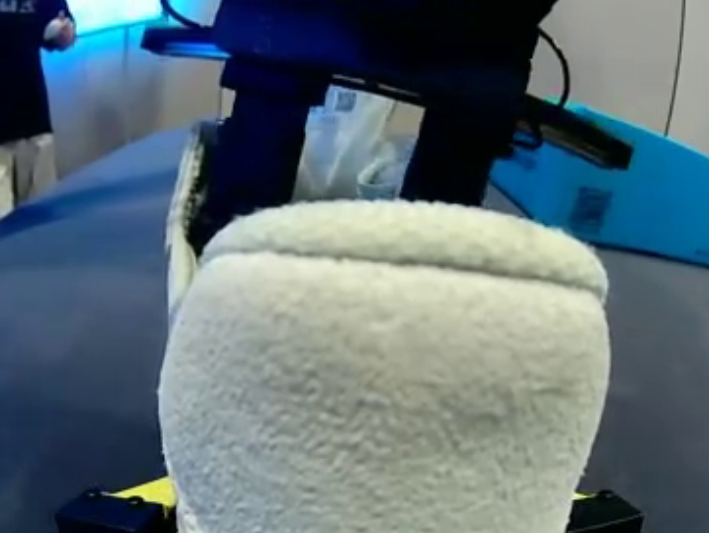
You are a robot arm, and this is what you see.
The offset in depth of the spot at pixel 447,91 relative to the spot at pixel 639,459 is -6 centimetres.
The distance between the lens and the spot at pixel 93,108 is 169 centimetres.
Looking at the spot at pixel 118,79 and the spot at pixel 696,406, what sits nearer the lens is the spot at pixel 696,406.
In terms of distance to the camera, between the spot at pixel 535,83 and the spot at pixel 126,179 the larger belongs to the spot at pixel 535,83.
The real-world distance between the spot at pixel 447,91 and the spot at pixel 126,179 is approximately 53 centimetres.
